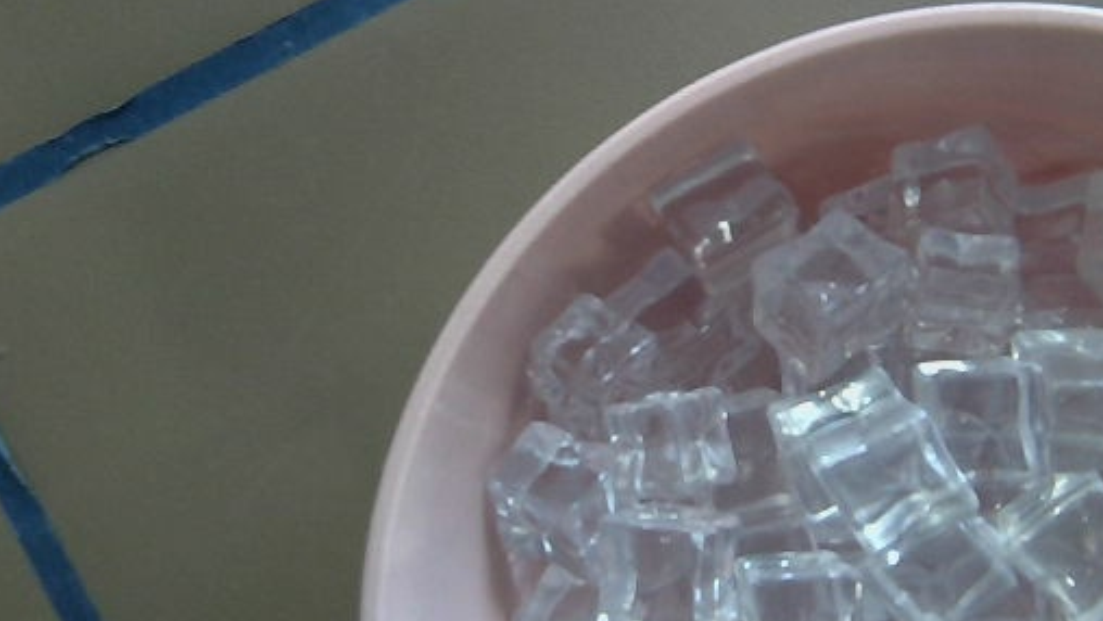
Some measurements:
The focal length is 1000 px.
Operator: Can I get the width of the ice at x=832, y=289, in meters?
Robot: Around 0.032 m
